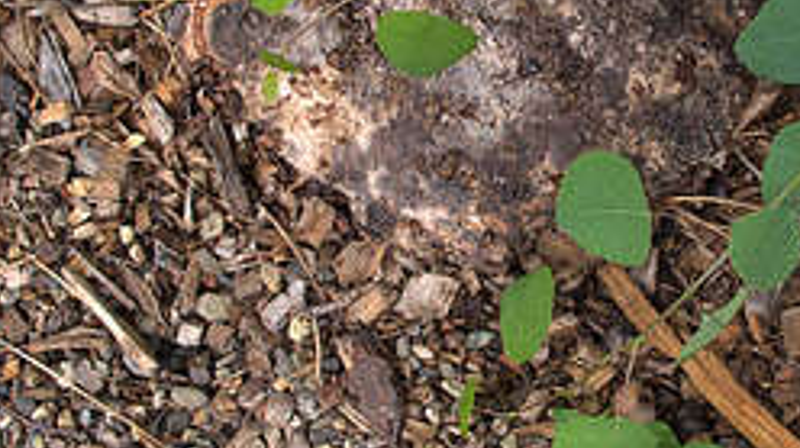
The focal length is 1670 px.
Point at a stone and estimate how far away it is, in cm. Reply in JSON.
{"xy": [514, 88], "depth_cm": 58.0}
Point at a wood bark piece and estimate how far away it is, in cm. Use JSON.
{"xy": [714, 381], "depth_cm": 59.9}
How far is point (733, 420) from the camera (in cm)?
59.8
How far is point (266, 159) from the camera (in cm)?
61.3
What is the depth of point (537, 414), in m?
0.603
